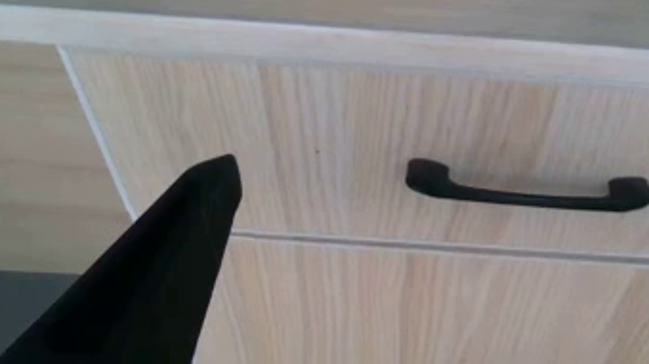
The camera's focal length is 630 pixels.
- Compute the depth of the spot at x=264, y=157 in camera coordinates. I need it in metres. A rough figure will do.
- approx. 0.34 m
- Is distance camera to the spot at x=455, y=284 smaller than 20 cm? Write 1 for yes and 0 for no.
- 0
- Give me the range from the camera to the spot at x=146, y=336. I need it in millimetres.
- approx. 90 mm
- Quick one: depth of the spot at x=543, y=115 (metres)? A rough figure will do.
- approx. 0.29 m
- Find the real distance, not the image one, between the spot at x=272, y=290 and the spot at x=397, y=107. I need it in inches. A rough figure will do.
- approx. 7 in
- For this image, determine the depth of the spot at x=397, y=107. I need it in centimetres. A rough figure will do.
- approx. 30 cm
